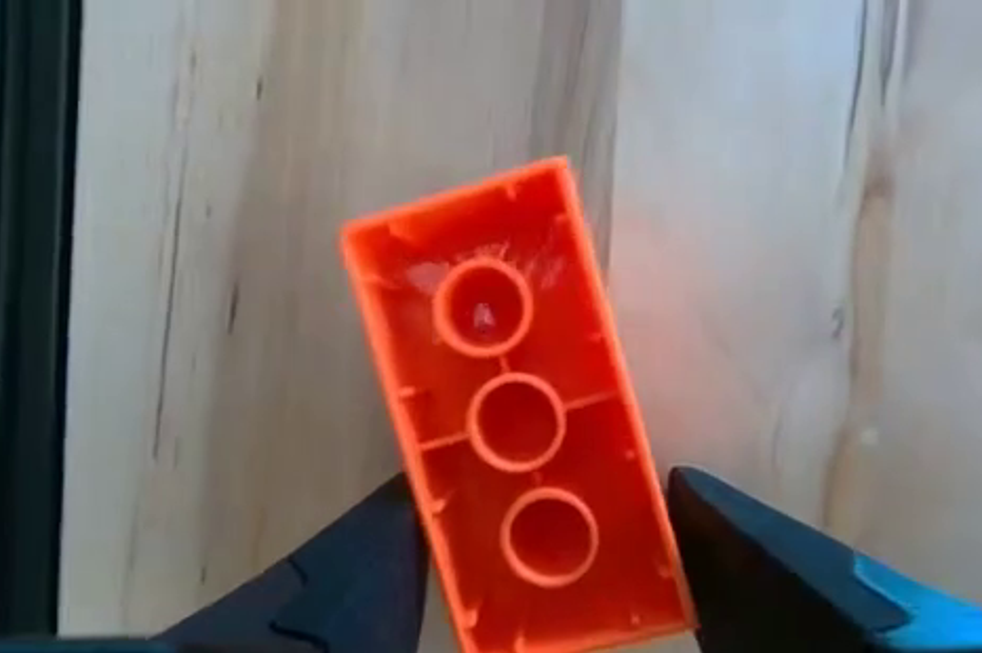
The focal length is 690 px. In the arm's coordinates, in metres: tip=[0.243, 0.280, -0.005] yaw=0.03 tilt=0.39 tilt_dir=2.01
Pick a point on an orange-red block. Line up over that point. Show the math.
Orange-red block: pixel (517, 422)
Going straight down, the gripper lands at: (561, 497)
Offset right in the picture ≈ -0.004 m
Offset up in the picture ≈ 0.013 m
Picture right, in the arm's axes = (cos(yaw), sin(yaw)) = (cos(0.03), sin(0.03)) = (1.000, 0.030)
Picture up, in the arm's axes = (-sin(yaw), cos(yaw)) = (-0.030, 1.000)
Move = offset right · picture right + offset up · picture up = -0.004 · (1.000, 0.030) + 0.013 · (-0.030, 1.000) = (-0.004, 0.013) m
Target = tip + move = (0.243, 0.280) + (-0.004, 0.013) = (0.239, 0.293) m
Length of the move = √((-0.004)² + 0.013²) = 0.014 m
Lined up to begin with (within 0.02 m)? 0.014 < 0.02, so yes
